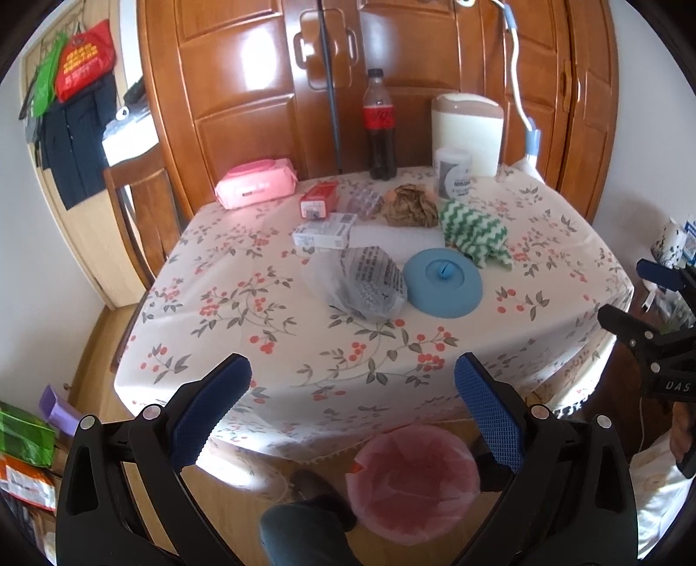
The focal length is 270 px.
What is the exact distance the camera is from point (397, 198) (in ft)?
1.156

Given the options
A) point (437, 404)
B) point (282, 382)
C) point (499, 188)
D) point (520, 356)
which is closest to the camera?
point (282, 382)

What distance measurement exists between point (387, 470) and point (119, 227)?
127.1cm

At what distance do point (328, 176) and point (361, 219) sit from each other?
0.751ft

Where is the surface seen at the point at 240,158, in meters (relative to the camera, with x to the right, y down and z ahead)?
(-0.241, -0.290, 0.534)

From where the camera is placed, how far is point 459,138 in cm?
47.5

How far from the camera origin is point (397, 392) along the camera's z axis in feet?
0.850

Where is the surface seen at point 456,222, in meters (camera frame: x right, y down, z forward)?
(0.142, -0.079, 0.316)

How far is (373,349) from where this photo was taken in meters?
0.250

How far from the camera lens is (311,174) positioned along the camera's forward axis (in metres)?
0.590

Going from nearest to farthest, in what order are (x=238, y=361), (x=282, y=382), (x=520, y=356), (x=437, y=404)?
1. (x=238, y=361)
2. (x=282, y=382)
3. (x=520, y=356)
4. (x=437, y=404)

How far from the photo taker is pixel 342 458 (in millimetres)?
790

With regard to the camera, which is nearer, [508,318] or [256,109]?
[508,318]

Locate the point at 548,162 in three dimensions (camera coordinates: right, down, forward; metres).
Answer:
(0.685, -0.410, 0.638)

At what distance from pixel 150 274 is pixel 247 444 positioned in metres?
0.846

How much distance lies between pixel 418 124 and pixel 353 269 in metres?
0.483

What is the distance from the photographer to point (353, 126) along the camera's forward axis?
52.6 cm

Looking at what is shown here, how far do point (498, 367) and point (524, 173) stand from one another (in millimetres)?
470

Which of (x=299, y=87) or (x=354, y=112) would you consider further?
(x=354, y=112)

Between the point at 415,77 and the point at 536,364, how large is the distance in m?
0.619

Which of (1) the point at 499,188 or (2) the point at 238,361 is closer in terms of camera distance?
(2) the point at 238,361

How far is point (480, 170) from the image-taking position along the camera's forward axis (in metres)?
0.523

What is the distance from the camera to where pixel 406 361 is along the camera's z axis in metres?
0.236
